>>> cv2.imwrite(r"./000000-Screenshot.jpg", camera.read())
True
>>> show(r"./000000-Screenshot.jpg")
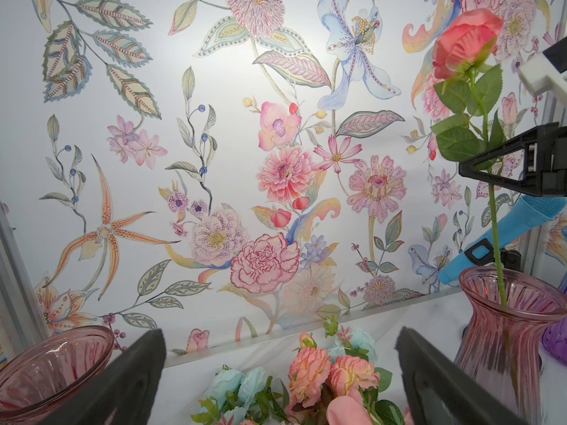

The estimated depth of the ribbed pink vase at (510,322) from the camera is 26.8 cm.
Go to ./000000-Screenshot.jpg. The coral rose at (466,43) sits 24.0 cm from the camera.
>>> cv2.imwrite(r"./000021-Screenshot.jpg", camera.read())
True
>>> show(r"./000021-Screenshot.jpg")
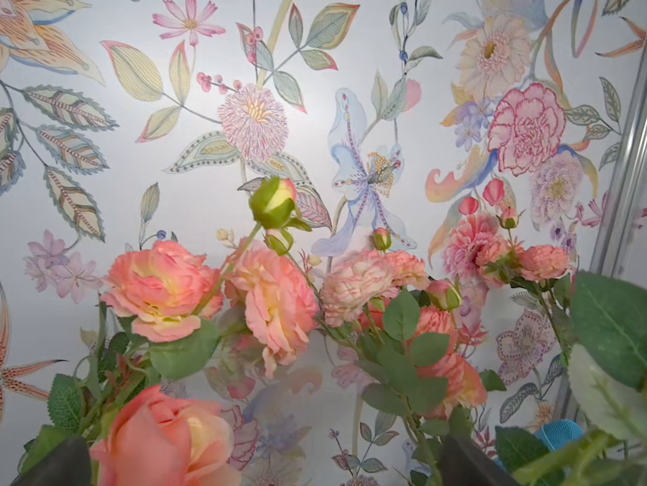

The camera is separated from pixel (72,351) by 43.5 cm.
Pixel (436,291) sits 39.3 cm from the camera.
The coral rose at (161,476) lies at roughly 14.3 cm from the camera.
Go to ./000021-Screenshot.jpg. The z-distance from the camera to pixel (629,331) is 13.8 cm.
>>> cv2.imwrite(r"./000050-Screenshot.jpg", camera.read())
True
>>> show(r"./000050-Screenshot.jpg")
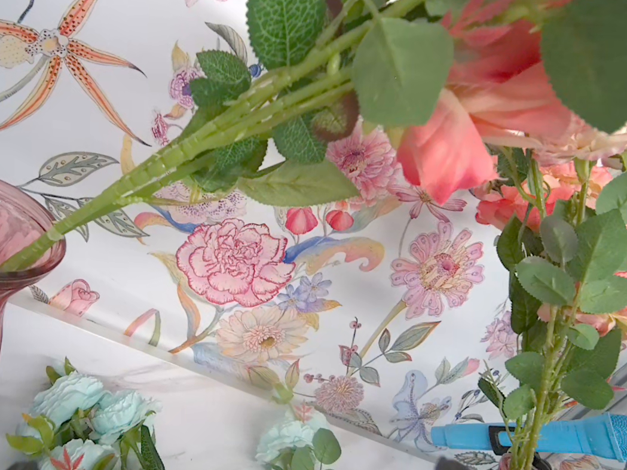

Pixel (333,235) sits 55.8 cm from the camera.
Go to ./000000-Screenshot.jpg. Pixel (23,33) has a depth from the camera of 35.4 cm.
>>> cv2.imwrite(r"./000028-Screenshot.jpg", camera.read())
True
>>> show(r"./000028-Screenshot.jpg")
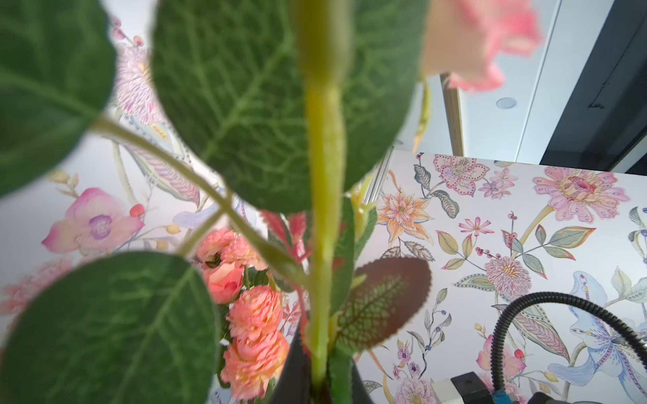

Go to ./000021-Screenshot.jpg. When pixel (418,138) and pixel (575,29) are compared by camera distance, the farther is pixel (575,29).
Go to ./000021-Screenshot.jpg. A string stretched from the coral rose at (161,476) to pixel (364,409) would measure 56.0 cm.
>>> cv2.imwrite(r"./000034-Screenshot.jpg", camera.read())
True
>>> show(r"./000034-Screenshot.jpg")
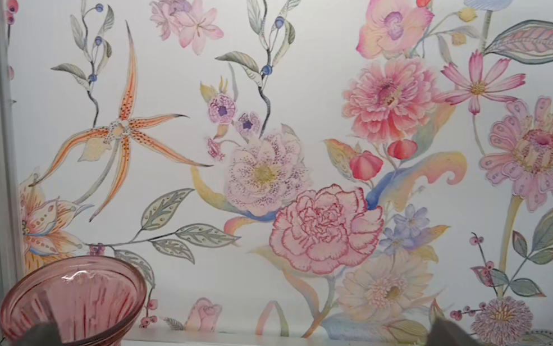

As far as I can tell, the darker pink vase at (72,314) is 30.9 cm from the camera.
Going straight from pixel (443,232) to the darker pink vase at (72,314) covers 48.1 cm.
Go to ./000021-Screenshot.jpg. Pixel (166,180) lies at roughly 45.8 cm from the camera.
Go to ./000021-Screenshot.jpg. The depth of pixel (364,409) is 65.5 cm.
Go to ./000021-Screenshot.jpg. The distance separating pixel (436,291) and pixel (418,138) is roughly 30.2 cm.
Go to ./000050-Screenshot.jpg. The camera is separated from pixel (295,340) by 61.5 cm.
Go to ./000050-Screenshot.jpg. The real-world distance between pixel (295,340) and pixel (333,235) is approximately 17.0 cm.
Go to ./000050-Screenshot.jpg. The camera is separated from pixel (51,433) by 28.2 cm.
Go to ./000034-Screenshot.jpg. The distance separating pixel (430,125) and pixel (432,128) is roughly 0.5 cm.
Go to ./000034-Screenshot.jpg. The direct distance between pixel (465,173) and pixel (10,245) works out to 63.1 cm.
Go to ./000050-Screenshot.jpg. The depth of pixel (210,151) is 17.6 cm.
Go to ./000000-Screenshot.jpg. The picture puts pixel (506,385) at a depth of 29.3 cm.
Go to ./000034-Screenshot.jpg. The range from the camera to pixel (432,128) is 52.0 cm.
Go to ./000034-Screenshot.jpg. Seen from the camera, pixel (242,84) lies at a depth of 47.8 cm.
